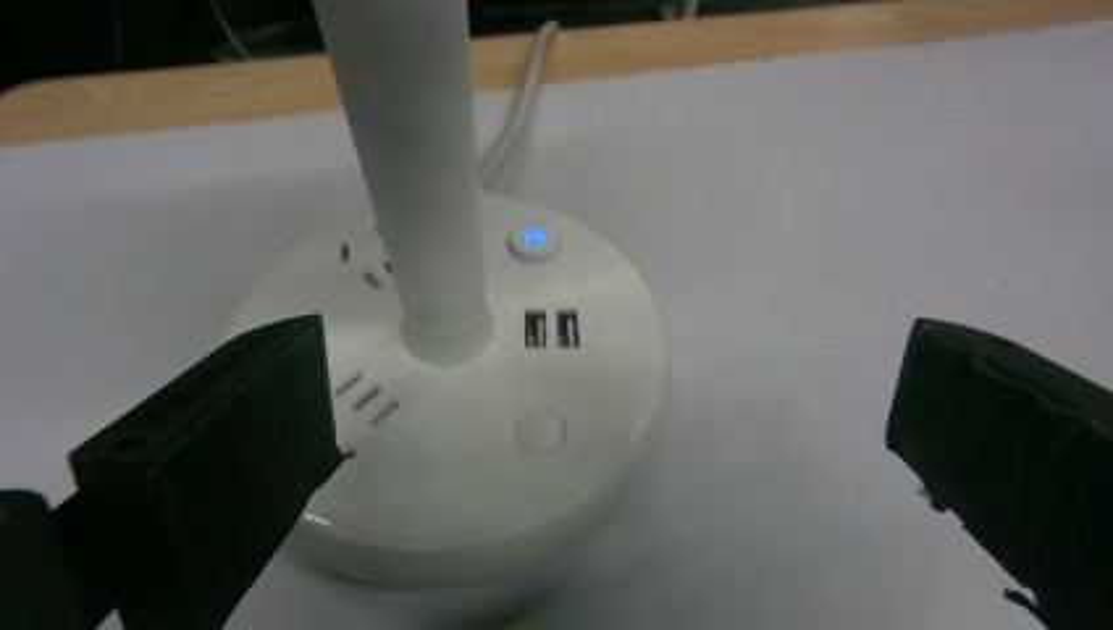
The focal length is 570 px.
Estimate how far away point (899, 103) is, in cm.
29.4
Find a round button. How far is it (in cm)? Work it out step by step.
Pixel: (539, 426)
Edge pixels: (515, 430), (565, 430)
Apparent span = 565 - 515 = 50 px
Real span: about 1.2 cm
Distance = focal length * real span / apparent span = 570 * 1.2 / 50 = 13.7 cm
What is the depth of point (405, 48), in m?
0.085
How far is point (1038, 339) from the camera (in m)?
0.198
